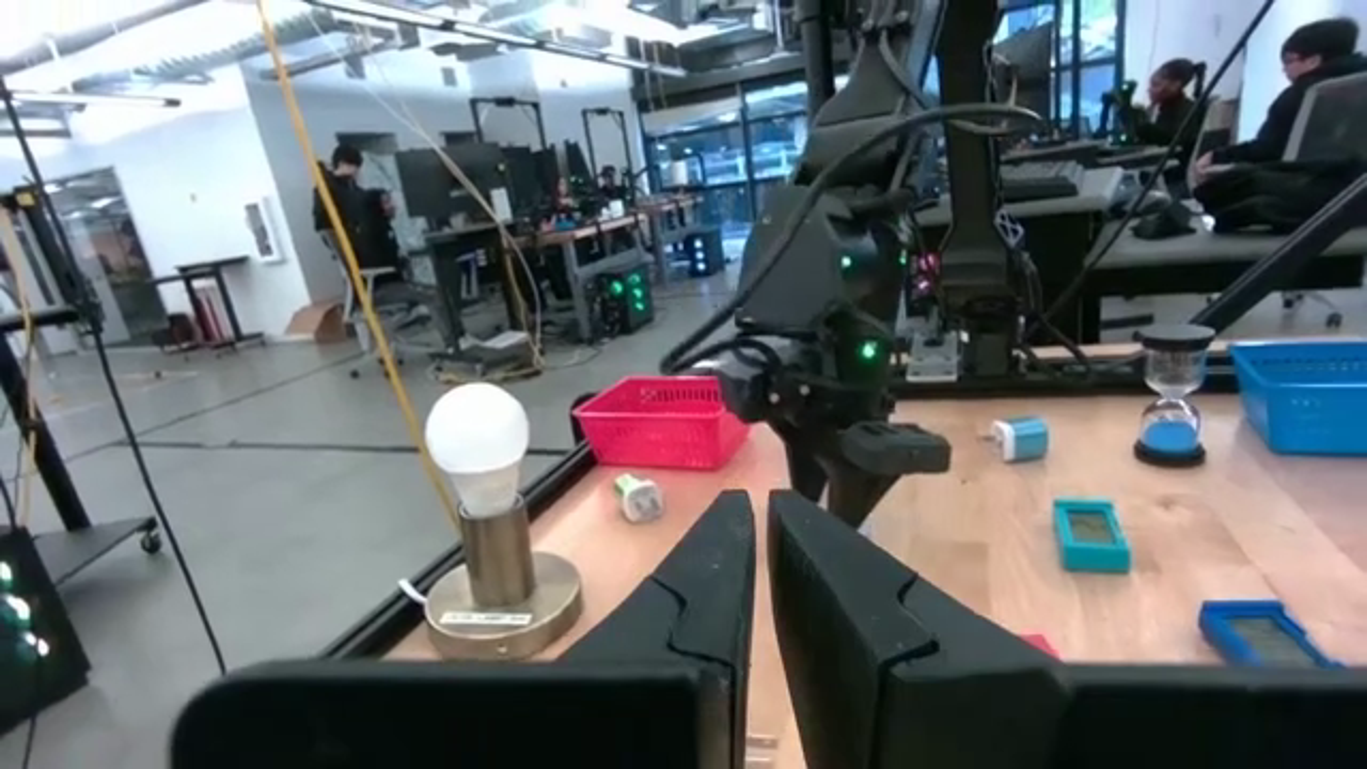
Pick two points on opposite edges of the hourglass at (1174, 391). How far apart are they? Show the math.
Real span ≈ 10.4 cm
Endpoints: (1170, 467), (1178, 326)
Span in pixels = √((1178 - 1170)² + (467 - 326)²) = 141 px
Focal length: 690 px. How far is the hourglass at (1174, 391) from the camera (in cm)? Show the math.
Distance from the camera = focal length · real span / span in pixels = 690 · 10.4 / 141 = 50.9 cm
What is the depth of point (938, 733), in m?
0.049
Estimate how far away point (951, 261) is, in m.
0.670
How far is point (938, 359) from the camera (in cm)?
75.5
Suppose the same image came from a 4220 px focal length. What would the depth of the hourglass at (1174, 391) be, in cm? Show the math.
Distance from the camera = focal length · real span / span in pixels = 4220 · 10.4 / 141 = 311.3 cm
